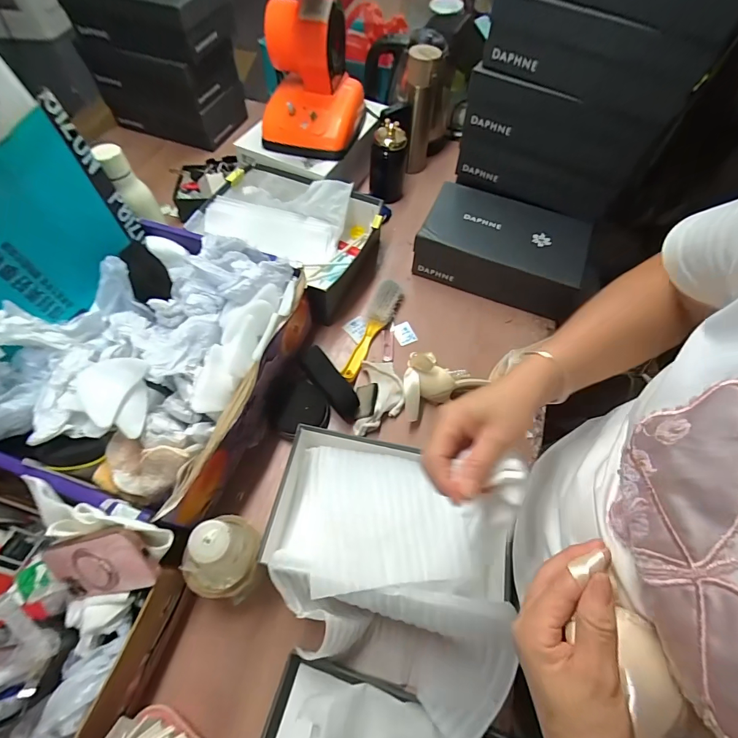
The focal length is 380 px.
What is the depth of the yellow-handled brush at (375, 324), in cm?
68.8
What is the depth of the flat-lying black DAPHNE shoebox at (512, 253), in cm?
74.9
